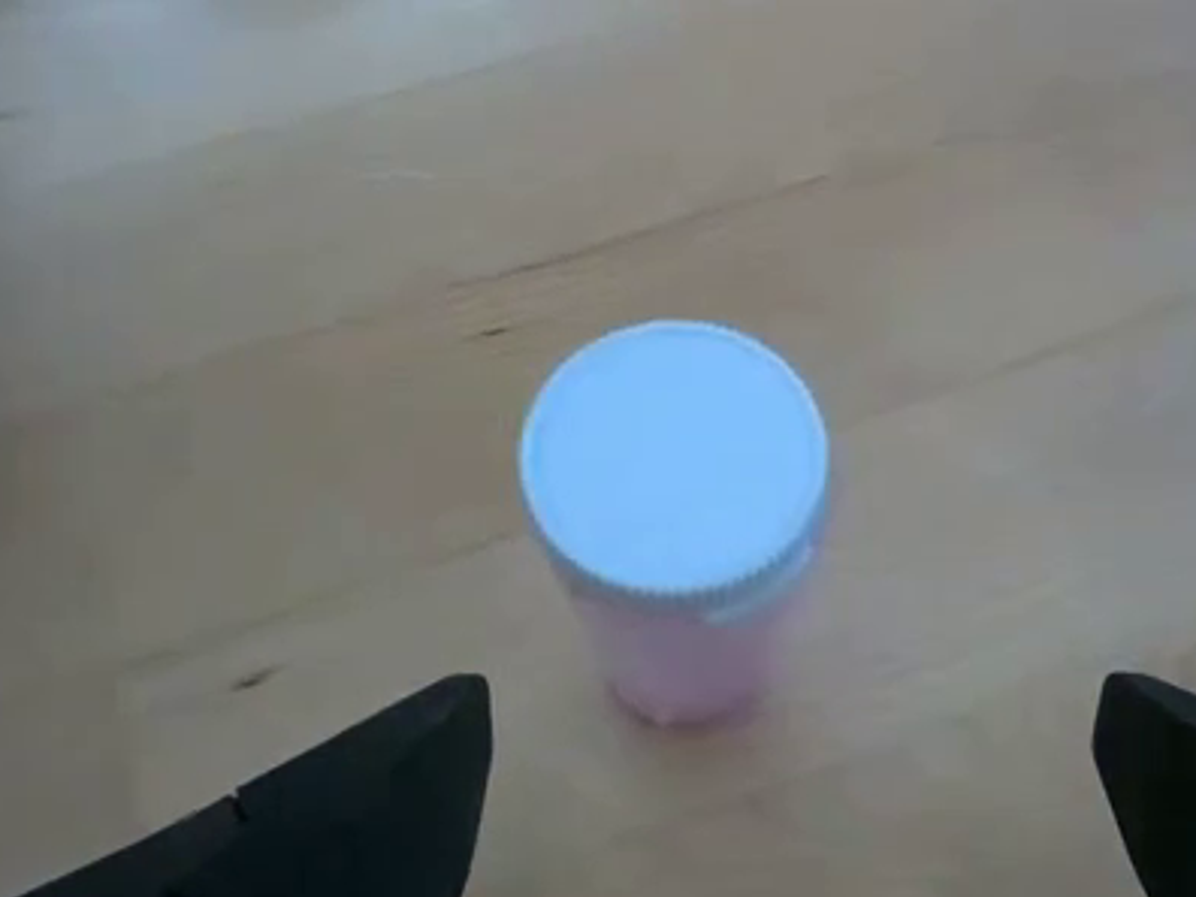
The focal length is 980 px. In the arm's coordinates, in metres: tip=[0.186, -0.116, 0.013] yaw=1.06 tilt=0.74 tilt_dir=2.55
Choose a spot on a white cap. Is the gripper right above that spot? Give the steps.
White cap: at (675, 433)
Going straight down, the gripper lands at: (749, 765)
Offset right in the image ~ -0.013 m
Offset up in the image ~ 0.018 m
Image right, in the arm's axes = (cos(yaw), sin(yaw)) = (cos(1.06), sin(1.06)) = (0.489, 0.872)
Image up, in the arm's axes = (-sin(yaw), cos(yaw)) = (-0.872, 0.489)
Move = offset right * image right + offset up * image up = -0.013 * (0.489, 0.872) + 0.018 * (-0.872, 0.489) = (-0.022, -0.003) m
New position = tip + move = (0.186, -0.116) + (-0.022, -0.003) = (0.164, -0.119) m
Distance to move = sqrt((-0.022)**2 + (-0.003)**2) = 0.022 m
Lined up (within 0.02 m)? 0.022 >= 0.02, so no
